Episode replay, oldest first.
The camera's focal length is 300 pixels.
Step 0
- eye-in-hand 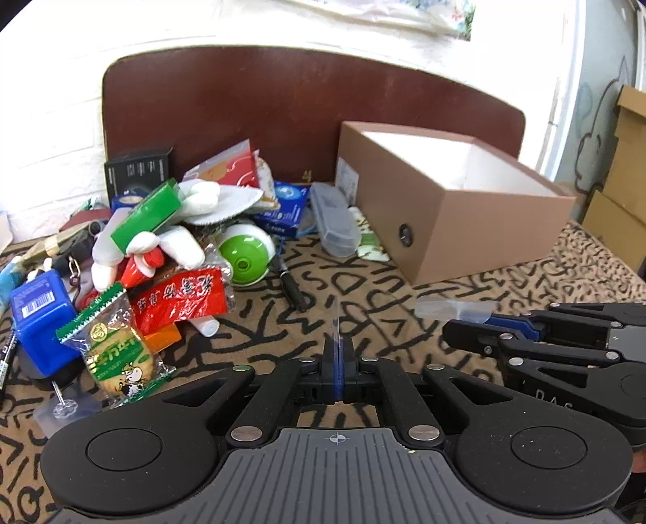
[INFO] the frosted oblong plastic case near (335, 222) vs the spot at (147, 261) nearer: the spot at (147, 261)
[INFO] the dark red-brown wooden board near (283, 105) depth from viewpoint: 39.8 cm
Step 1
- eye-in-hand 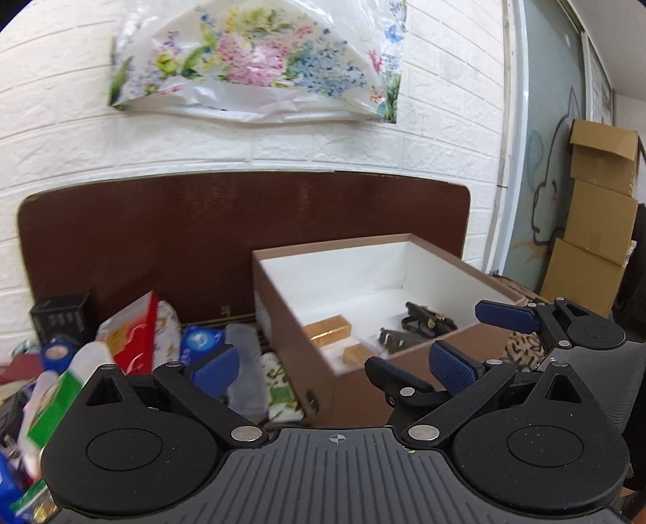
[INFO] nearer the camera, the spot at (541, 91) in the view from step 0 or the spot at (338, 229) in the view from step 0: the spot at (338, 229) in the view from step 0
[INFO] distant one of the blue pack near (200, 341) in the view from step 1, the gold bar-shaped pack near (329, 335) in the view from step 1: the gold bar-shaped pack
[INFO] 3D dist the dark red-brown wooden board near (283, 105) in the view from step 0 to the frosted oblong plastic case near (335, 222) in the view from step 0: 21.3 cm
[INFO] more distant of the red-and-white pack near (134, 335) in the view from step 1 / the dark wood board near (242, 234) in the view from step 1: the dark wood board
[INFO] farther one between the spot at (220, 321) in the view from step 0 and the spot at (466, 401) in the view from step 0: the spot at (220, 321) in the view from step 0
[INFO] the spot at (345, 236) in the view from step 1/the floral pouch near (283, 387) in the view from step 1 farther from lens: the spot at (345, 236) in the view from step 1
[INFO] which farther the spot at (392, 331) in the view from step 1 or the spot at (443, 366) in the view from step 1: the spot at (392, 331) in the view from step 1
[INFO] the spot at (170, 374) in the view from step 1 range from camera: 8.5 cm
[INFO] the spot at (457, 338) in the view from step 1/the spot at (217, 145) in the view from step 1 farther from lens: the spot at (217, 145) in the view from step 1
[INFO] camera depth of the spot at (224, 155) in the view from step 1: 39.2 cm
